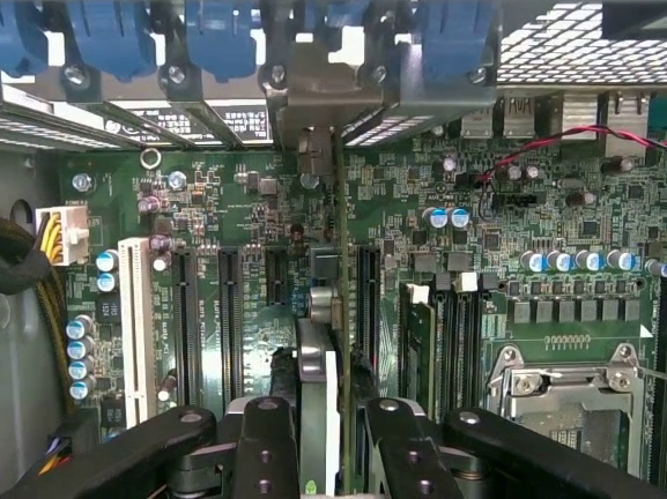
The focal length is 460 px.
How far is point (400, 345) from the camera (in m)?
0.21
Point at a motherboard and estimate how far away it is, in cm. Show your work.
Pixel: (503, 290)
Endpoints: (66, 276), (659, 310)
Size in pixels = √((659 − 66)² + (310 − 276)²) = 594 px
Actual size ≈ 27.7 cm
Distance = focal length × actual size ÷ size in pixels = 460 × 27.7 ÷ 594 = 21.5 cm
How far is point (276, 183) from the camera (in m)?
0.20
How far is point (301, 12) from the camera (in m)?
0.09
